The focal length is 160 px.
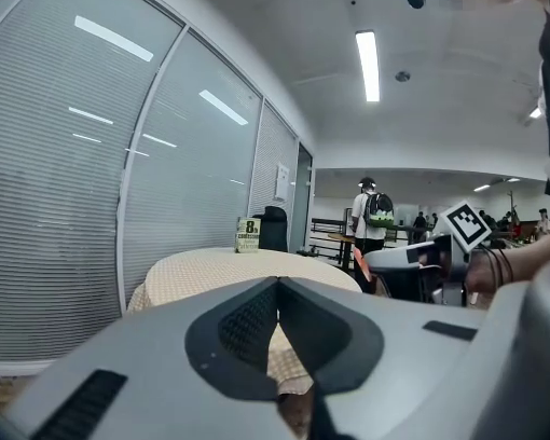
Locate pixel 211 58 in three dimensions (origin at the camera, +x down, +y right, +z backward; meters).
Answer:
(-1.319, -0.527, -0.907)

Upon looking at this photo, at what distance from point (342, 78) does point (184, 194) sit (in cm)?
295.7

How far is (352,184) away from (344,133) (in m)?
2.101

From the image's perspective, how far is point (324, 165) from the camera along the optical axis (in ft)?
10.715

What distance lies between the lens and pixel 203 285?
1.937ft

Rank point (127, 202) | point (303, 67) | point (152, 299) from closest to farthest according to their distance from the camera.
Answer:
point (152, 299), point (127, 202), point (303, 67)

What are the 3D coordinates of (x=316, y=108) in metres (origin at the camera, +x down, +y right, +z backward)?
(-2.398, 0.921, -2.978)

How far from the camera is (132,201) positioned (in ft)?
2.379

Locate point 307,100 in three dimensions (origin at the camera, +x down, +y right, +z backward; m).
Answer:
(-2.352, 0.673, -2.691)

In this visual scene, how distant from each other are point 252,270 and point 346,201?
4.725 metres

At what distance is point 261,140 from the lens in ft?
5.457

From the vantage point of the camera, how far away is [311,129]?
2991 millimetres

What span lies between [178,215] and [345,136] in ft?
11.243

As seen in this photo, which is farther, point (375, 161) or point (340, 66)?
point (375, 161)

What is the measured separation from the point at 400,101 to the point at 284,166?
2.690 m

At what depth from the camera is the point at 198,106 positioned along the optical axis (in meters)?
0.953

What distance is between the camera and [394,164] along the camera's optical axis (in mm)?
2633

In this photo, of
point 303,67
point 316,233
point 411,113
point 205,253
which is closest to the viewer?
point 205,253

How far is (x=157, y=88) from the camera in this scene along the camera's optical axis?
2.210 feet

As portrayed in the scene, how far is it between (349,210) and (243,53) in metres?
2.584

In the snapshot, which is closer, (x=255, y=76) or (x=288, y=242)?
(x=255, y=76)

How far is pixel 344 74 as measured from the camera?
5.942 ft

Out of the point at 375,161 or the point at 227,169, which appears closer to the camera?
the point at 227,169
